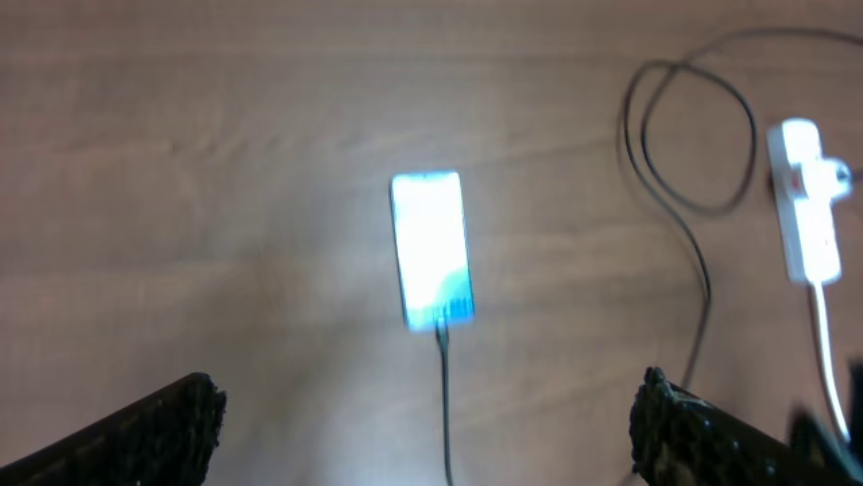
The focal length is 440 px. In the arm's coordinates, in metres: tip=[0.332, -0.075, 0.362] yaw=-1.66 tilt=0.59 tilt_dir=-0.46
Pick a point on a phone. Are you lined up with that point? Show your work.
Phone: at (424, 191)
Spot straight below the gripper: (346, 308)
Error right in the picture ≈ 0.077 m
Error up in the picture ≈ 0.125 m
Picture right, in the arm's axes = (cos(yaw), sin(yaw)) = (cos(-1.66), sin(-1.66)) = (-0.089, -0.996)
Picture up, in the arm's axes = (-sin(yaw), cos(yaw)) = (0.996, -0.089)
Move = error right × picture right + error up × picture up = 0.077 × (-0.089, -0.996) + 0.125 × (0.996, -0.089) = (0.118, -0.088) m
Goal = tip + move = (0.332, -0.075) + (0.118, -0.088) = (0.450, -0.163) m
Length of the move = √(0.118² + (-0.088)²) = 0.147 m
Lined up (within 0.02 m)? 0.147 ≥ 0.02, so no
